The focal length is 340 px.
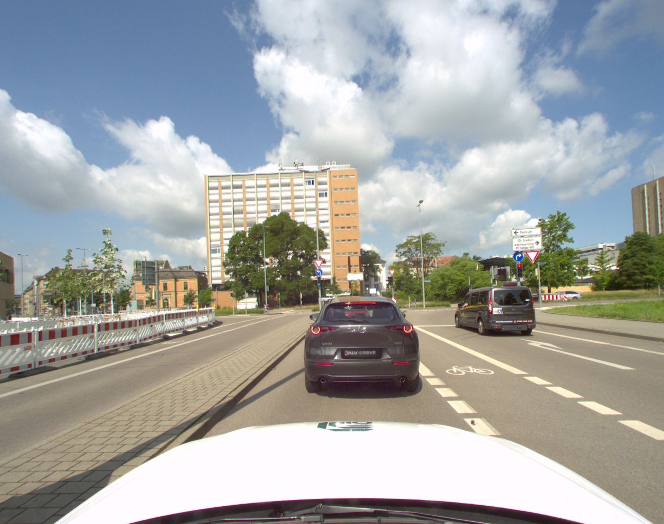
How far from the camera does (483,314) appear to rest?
1213cm

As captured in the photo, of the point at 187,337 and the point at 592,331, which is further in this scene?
the point at 187,337

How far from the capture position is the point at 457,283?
181ft

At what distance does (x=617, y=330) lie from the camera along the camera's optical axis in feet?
37.5

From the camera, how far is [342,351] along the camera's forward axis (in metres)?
4.71

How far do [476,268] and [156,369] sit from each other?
54.6 meters

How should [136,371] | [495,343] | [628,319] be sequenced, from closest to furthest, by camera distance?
[136,371] → [495,343] → [628,319]

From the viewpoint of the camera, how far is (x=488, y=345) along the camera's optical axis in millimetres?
9630

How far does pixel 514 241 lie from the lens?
782 inches

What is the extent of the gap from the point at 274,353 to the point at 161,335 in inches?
336

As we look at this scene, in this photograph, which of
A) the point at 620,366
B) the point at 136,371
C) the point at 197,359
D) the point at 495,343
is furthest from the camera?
the point at 495,343

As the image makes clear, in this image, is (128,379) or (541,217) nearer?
(128,379)

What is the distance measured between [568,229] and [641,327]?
5382 centimetres

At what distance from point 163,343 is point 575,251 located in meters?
62.5

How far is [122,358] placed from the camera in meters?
9.98

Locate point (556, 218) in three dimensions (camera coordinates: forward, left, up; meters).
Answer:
(61.21, -40.85, 7.70)

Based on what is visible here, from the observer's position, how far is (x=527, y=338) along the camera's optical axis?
430 inches

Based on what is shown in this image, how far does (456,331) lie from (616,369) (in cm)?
766

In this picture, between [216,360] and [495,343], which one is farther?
[495,343]

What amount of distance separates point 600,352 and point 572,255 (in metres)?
57.6

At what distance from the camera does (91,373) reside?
25.2ft

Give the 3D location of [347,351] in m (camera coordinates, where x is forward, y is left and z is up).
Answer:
(5.08, -0.23, -1.37)

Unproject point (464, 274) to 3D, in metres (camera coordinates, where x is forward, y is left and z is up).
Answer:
(55.47, -22.01, -2.15)
